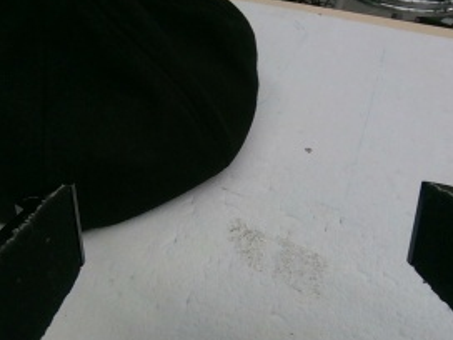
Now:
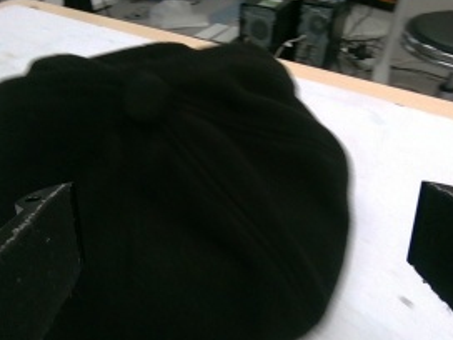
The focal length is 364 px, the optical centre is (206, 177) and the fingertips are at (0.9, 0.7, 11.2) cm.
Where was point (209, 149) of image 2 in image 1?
[112, 0]
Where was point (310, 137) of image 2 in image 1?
out of view
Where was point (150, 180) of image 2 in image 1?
[61, 29]
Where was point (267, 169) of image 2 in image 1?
[170, 25]
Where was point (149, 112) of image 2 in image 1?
out of view
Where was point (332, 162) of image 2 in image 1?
[233, 25]
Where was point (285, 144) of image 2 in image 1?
[186, 4]
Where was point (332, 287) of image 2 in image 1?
[242, 140]
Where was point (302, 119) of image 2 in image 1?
out of view
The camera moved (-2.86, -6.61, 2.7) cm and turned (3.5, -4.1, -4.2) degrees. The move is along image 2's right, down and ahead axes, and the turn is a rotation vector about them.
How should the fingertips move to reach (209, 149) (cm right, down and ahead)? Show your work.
Same point in image 1: (112, 0)
Lens distortion: small
Without the rotation = (112, 0) rotated by (-3.5, 4.1, 4.2) degrees = (153, 24)
Parallax in y = 24 - 149 = -125 px
Pixels from centre = 24 - 177 = -153 px
Depth = (focal length × move down - pixels from centre × move ahead) / parallax = (364 × (-6.61) - (-153) × 2.7) / (-125) = (-2406.04 - (-413.1)) / (-125) = -1992.94 / (-125) = 15.9 cm
Right of the camera = (x - centre x) × depth / focal length = (209 - 206) × 15.9 / 364 = 0.1 cm
Down from the camera = (y - centre y) × depth / focal length = (149 - 177) × 15.9 / 364 = -1.2 cm
From the fingertips = (right, down, depth) - fingertips = (0.1, -1.2, 15.9) - (0.9, 0.7, 11.2) = (-0.8, -1.9, 4.7) cm
Between the fingers? no
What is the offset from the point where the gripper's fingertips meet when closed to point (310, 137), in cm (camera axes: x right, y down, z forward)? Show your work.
Same point in image 1: out of view, so can't triangulate
Depth by eye ≈ 18.1 cm
Right of the camera = (x - centre x) × depth / focal length = (310 - 206) × 18.1 / 364 = 5.2 cm
Down from the camera = (y - centre y) × depth / focal length = (137 - 177) × 18.1 / 364 = -2.0 cm
From the fingertips = (right, down, depth) - fingertips = (5.2, -2.0, 18.1) - (0.9, 0.7, 11.2) = (4.3, -2.7, 6.9) cm
Between the fingers? no
